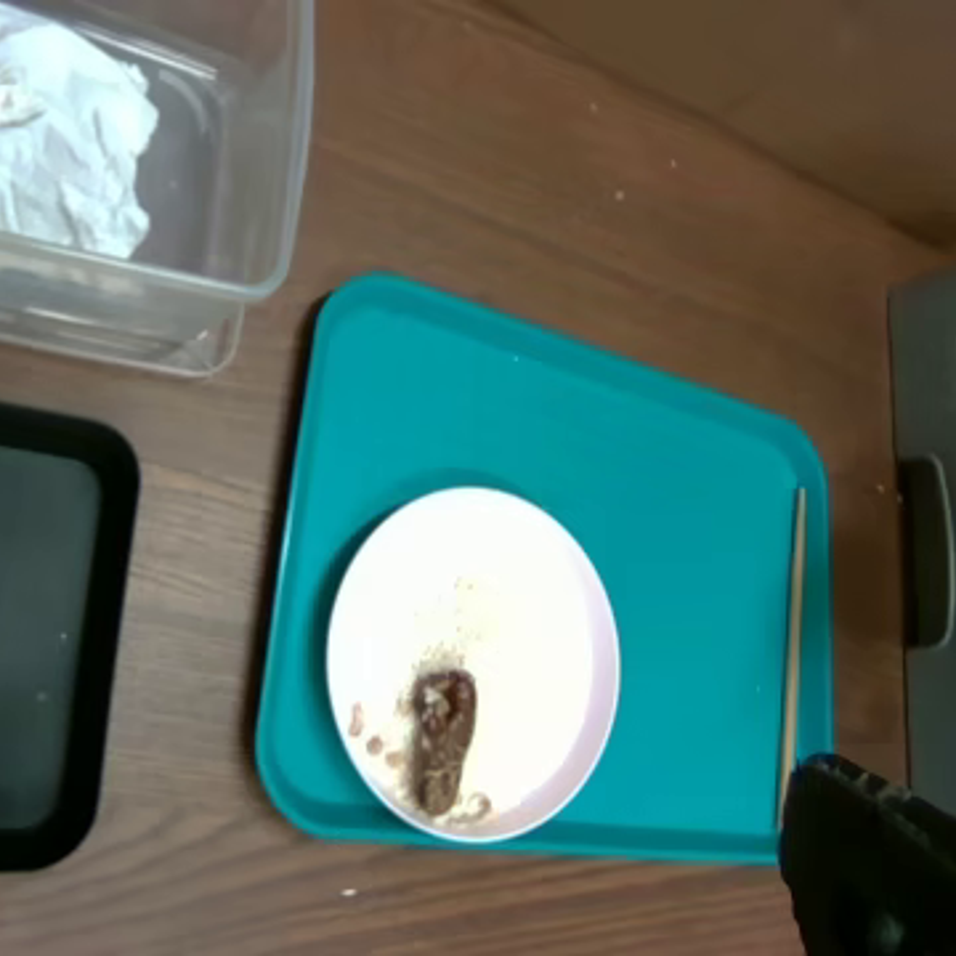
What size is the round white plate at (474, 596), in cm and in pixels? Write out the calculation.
Actual span ≈ 18.5 cm
Opposite edges: (472, 489), (472, 840)
Span in the image = 840 − 489 = 351 px
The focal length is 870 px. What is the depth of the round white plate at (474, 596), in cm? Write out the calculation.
Depth = focal length × actual span ÷ span in the image = 870 × 18.5 ÷ 351 = 45.9 cm
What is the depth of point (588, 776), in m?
0.476
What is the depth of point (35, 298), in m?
0.388
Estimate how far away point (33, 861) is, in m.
0.356
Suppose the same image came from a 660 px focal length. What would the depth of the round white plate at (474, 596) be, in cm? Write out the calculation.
Depth = focal length × actual span ÷ span in the image = 660 × 18.5 ÷ 351 = 34.8 cm
